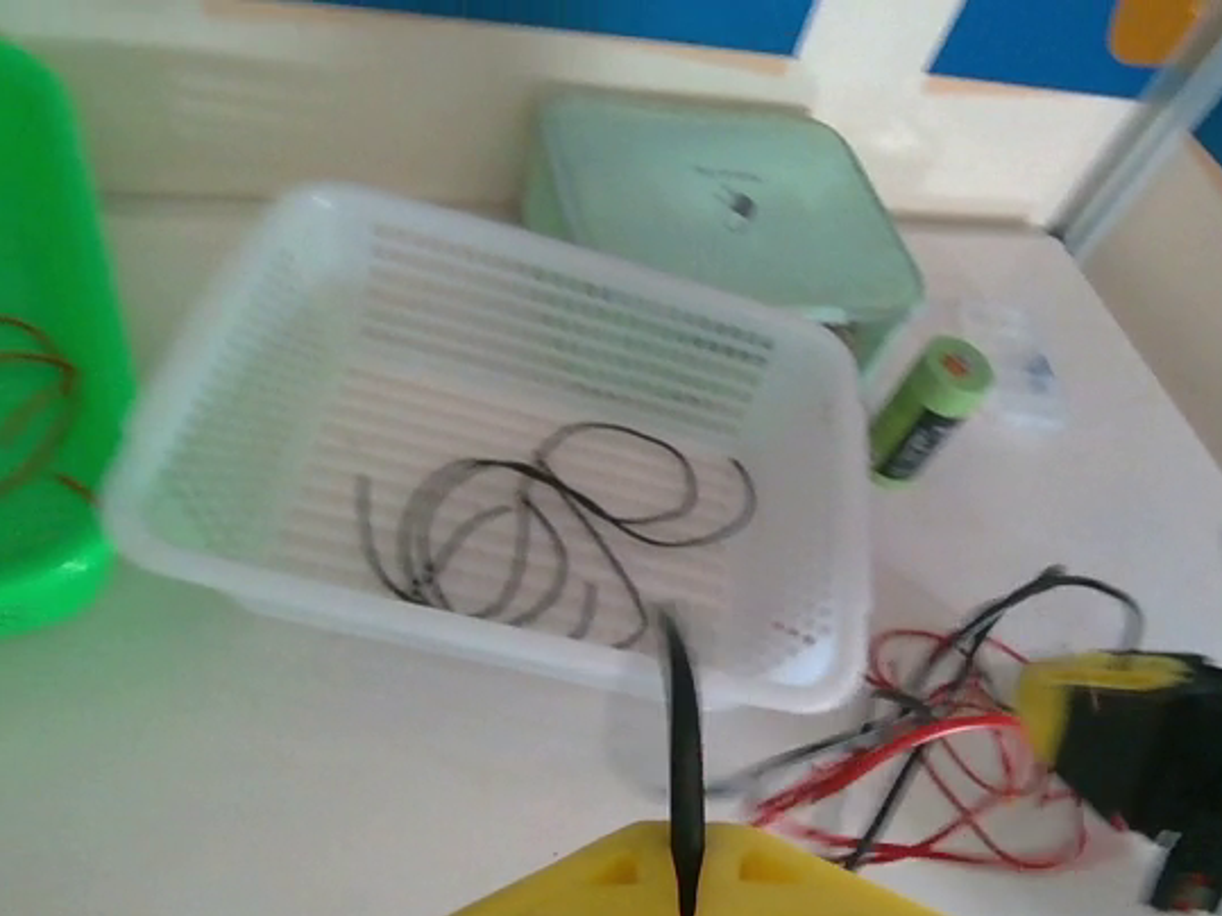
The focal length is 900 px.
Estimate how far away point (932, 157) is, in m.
0.817
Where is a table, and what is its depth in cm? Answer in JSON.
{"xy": [293, 774], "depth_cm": 42.8}
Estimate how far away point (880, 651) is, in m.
0.565
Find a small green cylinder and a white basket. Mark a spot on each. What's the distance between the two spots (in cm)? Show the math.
Small green cylinder: pixel (930, 406), depth ≈ 57.7 cm
White basket: pixel (225, 386), depth ≈ 43.8 cm
Offset in the image plane ≈ 38.7 cm
Depth offset = 57.7 - 43.8 = 13.9 cm
Distance = √(offset in the image plane² + depth offset²) = √(38.7² + 13.9²) = 41.1 cm
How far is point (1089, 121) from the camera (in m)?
0.834
